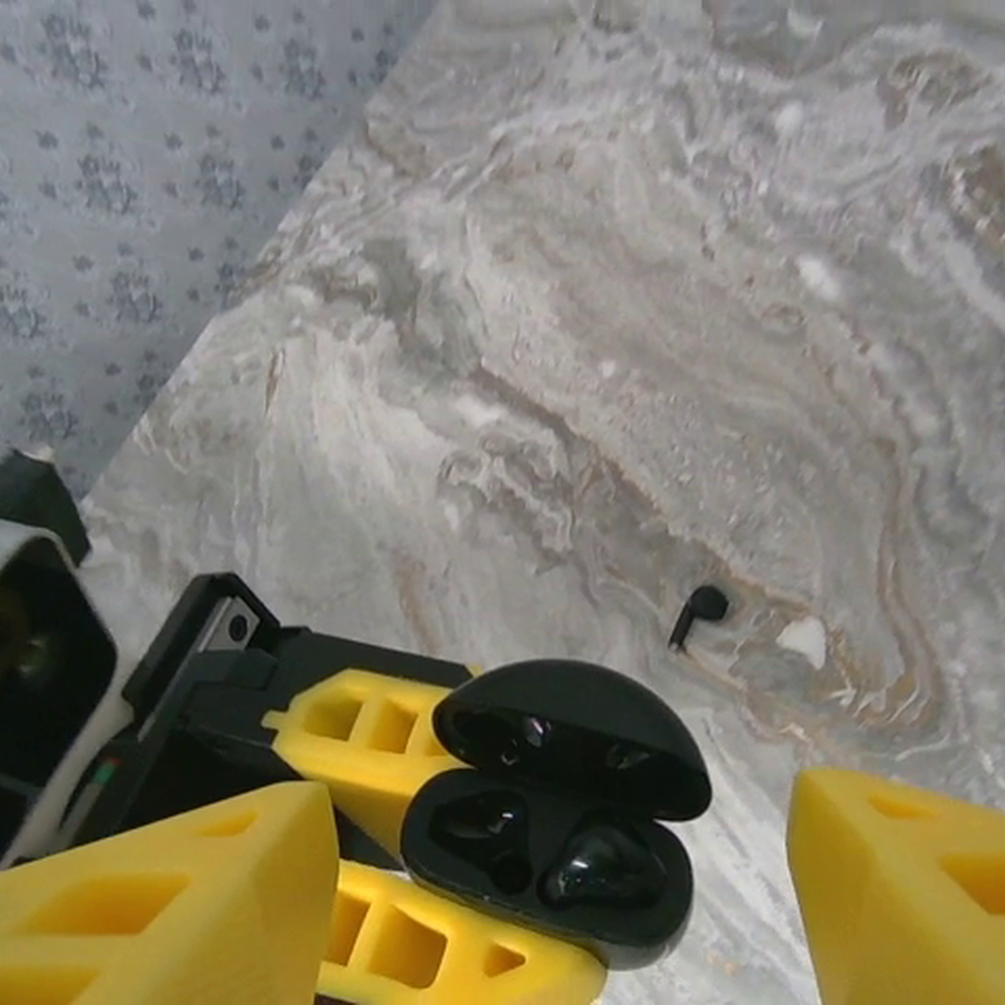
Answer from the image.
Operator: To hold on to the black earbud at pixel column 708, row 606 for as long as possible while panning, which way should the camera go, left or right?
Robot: right
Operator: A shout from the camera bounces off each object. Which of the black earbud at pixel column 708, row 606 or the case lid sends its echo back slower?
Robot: the black earbud
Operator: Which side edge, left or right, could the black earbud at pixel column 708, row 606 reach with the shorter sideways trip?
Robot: right
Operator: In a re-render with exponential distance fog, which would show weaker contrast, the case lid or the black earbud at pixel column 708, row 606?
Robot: the black earbud
